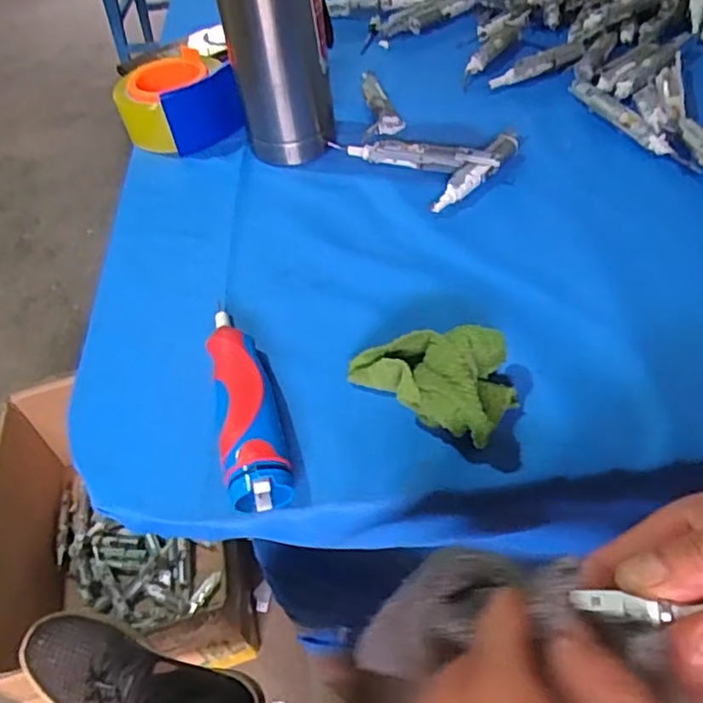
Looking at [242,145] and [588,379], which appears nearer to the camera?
[588,379]

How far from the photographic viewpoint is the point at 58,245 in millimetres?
1552

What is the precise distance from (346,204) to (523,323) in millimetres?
183

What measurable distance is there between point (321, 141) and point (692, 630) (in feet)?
1.508

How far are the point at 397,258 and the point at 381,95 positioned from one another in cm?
21.0

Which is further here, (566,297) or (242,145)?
(242,145)

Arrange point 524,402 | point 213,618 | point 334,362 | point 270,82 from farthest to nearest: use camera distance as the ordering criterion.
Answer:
point 213,618, point 270,82, point 334,362, point 524,402

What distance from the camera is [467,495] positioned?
13.86 inches

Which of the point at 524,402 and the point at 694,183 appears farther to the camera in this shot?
the point at 694,183

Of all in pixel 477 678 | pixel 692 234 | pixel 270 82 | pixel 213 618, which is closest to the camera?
pixel 477 678

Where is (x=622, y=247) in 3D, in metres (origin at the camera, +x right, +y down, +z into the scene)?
(0.196, -0.075, 0.463)

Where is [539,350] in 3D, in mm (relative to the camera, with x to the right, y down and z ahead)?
(118, -1, 402)

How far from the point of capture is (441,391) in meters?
0.345

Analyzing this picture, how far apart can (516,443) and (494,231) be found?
0.621ft

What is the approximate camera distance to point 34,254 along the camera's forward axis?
5.012 ft

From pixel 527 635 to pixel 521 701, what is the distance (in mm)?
26

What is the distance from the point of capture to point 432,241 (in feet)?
1.557

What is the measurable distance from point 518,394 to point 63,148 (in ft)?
5.711

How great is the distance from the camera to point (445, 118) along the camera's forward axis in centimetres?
58.4

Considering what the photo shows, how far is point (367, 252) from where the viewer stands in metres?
0.471

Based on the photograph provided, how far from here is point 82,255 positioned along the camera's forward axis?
4.950 feet

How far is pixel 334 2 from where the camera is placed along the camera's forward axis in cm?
75.2

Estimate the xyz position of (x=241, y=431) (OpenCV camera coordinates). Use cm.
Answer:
(-6.2, 4.5, 36.2)
